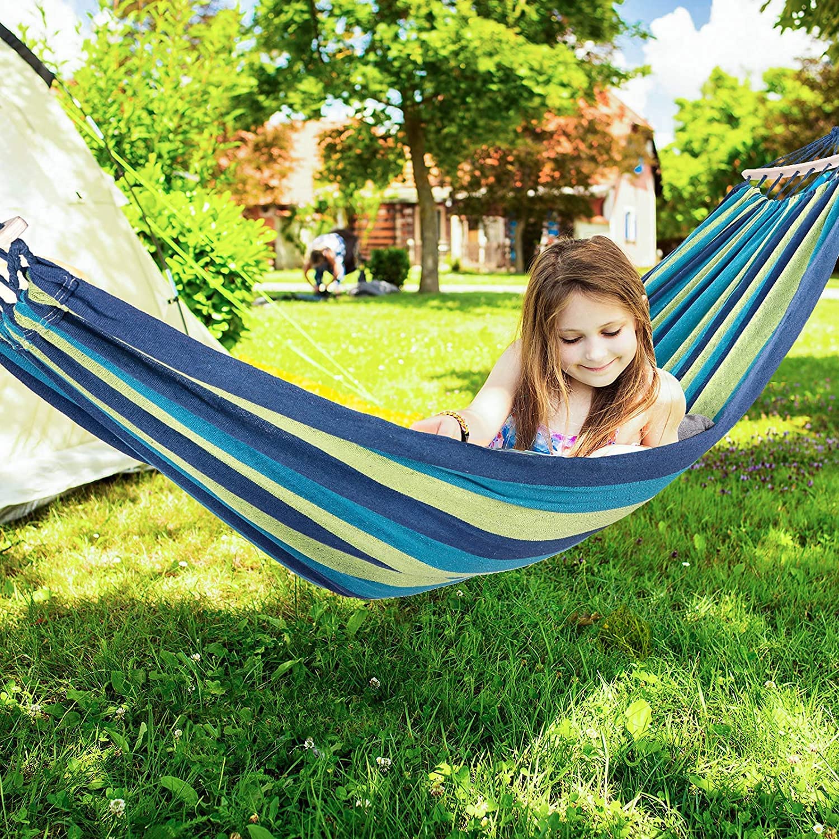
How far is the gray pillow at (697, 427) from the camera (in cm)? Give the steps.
Opposite edges: (678, 439), (714, 423)
Actual span ≈ 9.5 cm
Apparent span = √((714 − 678)² + (439 − 423)²) = 39 px
Focal length ≈ 830 px
Depth = focal length × actual span ÷ apparent span = 830 × 9.5 ÷ 39 = 202.2 cm
